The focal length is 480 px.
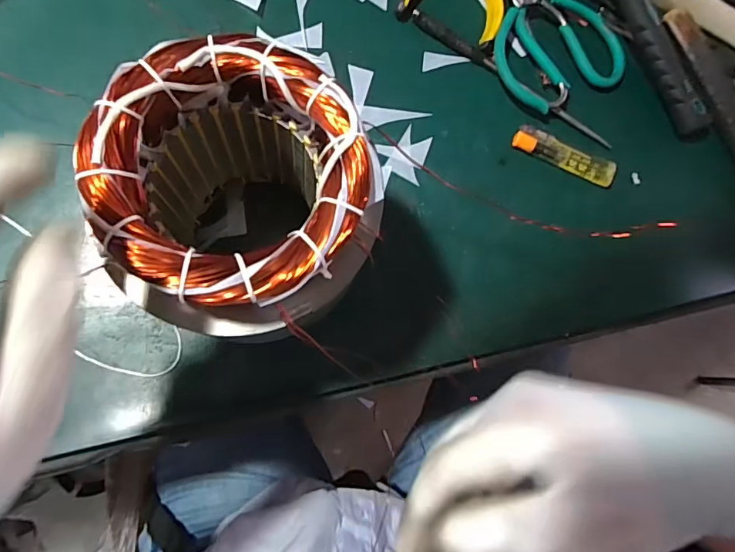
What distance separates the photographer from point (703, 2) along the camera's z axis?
448mm

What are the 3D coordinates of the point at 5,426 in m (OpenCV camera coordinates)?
(-0.115, 0.048, 0.149)

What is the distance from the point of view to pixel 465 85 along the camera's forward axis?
1.391ft

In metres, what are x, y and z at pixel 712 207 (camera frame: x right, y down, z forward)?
(0.294, -0.061, 0.431)

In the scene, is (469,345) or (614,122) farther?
(614,122)

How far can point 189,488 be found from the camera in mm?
524

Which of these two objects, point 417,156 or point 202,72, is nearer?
point 202,72

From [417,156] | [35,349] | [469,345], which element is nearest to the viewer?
[35,349]

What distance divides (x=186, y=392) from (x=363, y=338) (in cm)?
13.7

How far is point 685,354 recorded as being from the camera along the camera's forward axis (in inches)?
50.28

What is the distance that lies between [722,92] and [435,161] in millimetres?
265

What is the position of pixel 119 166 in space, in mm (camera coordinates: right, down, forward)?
(-113, -50, 207)

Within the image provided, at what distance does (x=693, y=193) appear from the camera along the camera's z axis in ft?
1.400

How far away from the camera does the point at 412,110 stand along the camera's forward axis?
0.415 meters

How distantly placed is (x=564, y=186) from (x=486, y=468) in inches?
11.38

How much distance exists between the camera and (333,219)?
0.694 ft

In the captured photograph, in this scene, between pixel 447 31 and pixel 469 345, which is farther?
pixel 447 31

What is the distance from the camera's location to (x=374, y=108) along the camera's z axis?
41.1cm

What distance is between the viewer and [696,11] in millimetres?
456

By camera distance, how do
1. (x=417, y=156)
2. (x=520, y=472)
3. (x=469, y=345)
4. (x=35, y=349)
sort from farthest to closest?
(x=417, y=156)
(x=469, y=345)
(x=520, y=472)
(x=35, y=349)

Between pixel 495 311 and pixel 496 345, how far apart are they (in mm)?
26

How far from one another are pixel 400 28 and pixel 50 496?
881mm

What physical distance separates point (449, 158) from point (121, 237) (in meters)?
0.290
